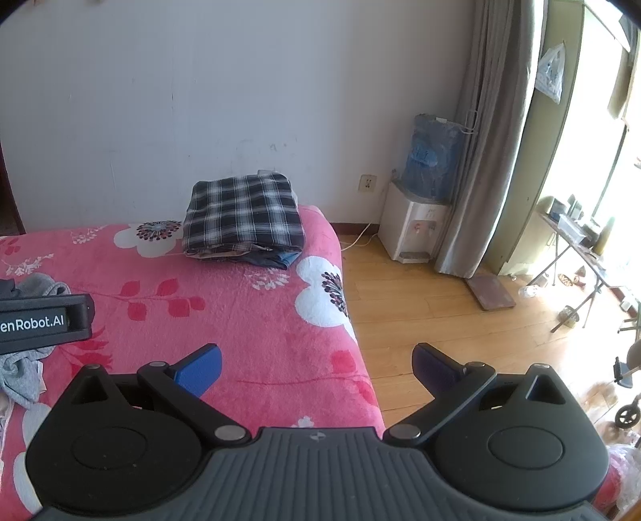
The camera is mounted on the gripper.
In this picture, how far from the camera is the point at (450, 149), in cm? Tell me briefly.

The point at (450, 149) is at a depth of 109 cm.

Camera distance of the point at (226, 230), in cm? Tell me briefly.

Along the camera's viewing axis, the point at (226, 230) is 50 cm out.

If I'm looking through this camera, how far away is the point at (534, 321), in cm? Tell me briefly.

In this image, the depth of the point at (534, 321) is roughly 119 cm.

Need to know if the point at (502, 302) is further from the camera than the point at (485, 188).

Yes.

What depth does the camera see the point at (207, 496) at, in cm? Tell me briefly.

Looking through the camera, the point at (207, 496) is about 4 cm away.

